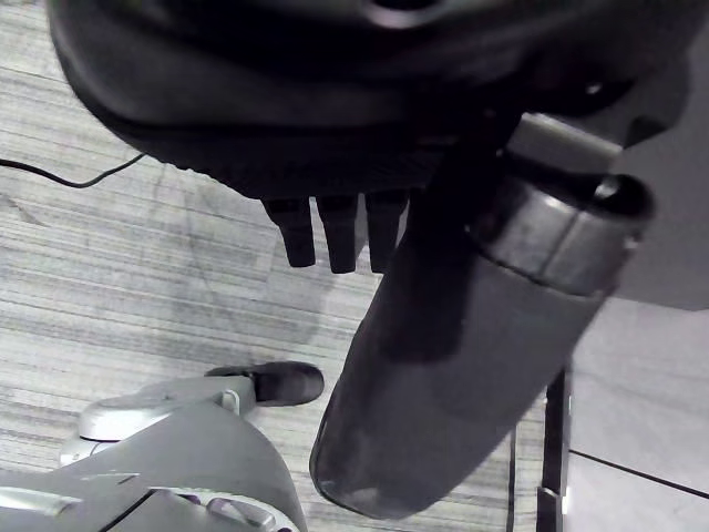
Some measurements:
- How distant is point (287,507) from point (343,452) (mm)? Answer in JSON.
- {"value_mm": 112}
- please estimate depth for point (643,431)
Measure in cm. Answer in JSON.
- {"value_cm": 47.6}
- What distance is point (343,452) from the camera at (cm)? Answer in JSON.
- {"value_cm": 10.2}
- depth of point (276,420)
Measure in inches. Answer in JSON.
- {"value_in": 22.4}
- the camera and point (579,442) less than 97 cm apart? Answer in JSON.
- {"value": true}
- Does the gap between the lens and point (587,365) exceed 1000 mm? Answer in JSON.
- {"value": false}
